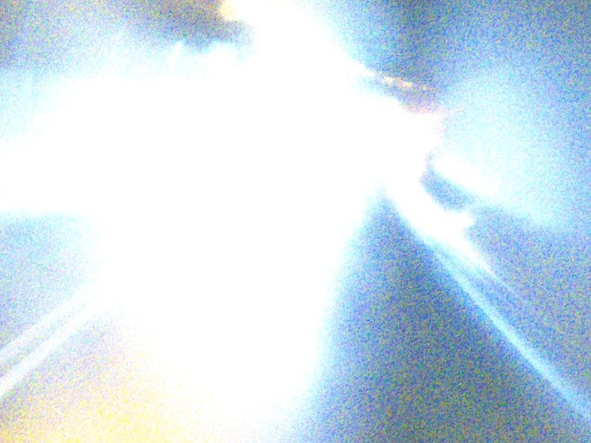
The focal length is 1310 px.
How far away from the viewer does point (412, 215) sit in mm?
22840

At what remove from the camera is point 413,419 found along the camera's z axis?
23.2 ft

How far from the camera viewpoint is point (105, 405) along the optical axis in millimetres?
7348

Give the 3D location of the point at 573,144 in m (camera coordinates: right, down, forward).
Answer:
(3.62, -0.95, 16.97)

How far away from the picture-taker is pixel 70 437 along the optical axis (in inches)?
257

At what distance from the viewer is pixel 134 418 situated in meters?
6.96

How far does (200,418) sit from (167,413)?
1.16 ft

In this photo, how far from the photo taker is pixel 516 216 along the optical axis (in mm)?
20045

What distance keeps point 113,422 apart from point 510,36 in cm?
1673

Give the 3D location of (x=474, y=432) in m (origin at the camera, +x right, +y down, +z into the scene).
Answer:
(0.93, 1.04, 6.84)

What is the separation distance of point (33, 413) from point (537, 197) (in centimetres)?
1306

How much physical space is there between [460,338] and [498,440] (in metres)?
3.04

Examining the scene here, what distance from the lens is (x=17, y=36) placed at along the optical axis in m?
29.2

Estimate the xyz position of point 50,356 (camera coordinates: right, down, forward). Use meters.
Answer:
(-1.61, 0.85, 8.74)

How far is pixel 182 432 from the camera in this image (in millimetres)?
6685

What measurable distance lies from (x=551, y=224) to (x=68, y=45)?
65.9 ft

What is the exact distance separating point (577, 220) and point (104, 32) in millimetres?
24186

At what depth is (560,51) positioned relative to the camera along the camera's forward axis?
58.6ft
